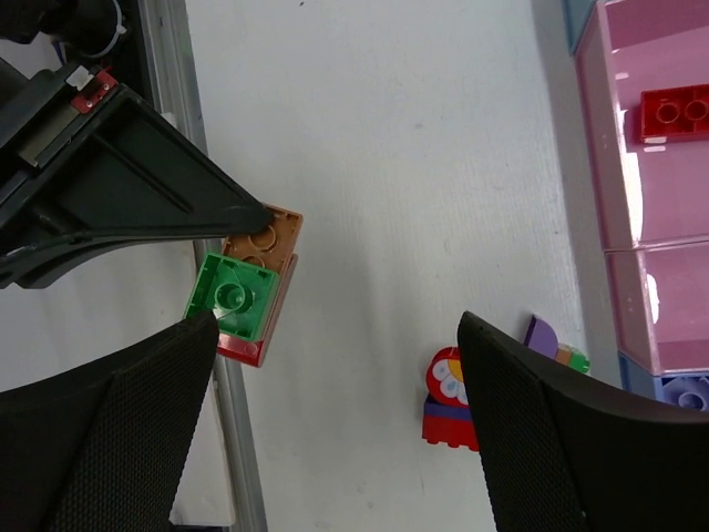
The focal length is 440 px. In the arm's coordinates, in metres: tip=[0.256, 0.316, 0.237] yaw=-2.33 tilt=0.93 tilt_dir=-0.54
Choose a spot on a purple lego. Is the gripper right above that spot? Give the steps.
Purple lego: pixel (540, 338)
Where the gripper would land: (421, 295)
Gap right in the picture: about 0.090 m
Gap up in the picture: about -0.028 m
Picture right, in the arm's axes = (cos(yaw), sin(yaw)) = (cos(-2.33), sin(-2.33)) = (-0.688, -0.725)
Picture up, in the arm's axes = (-sin(yaw), cos(yaw)) = (0.725, -0.688)
Move = gap right * picture right + gap up * picture up = 0.090 * (-0.688, -0.725) + (-0.028) * (0.725, -0.688) = (-0.082, -0.046) m
New position = tip + move = (0.256, 0.316) + (-0.082, -0.046) = (0.174, 0.270) m
Length of the move = sqrt((-0.082)^2 + (-0.046)^2) = 0.094 m
Lined up (within 0.02 m)? 0.094 >= 0.02, so no
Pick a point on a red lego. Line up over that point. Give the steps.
Red lego: pixel (676, 113)
Where the gripper would land: (421, 295)
Gap right in the picture: about 0.175 m
Gap up in the picture: about 0.127 m
Picture right, in the arm's axes = (cos(yaw), sin(yaw)) = (cos(-2.33), sin(-2.33)) = (-0.688, -0.725)
Picture up, in the arm's axes = (-sin(yaw), cos(yaw)) = (0.725, -0.688)
Move = gap right * picture right + gap up * picture up = 0.175 * (-0.688, -0.725) + 0.127 * (0.725, -0.688) = (-0.028, -0.214) m
New position = tip + move = (0.256, 0.316) + (-0.028, -0.214) = (0.228, 0.102) m
Length of the move = sqrt((-0.028)^2 + (-0.214)^2) = 0.216 m
Already lined up (within 0.02 m)? 0.216 >= 0.02, so no
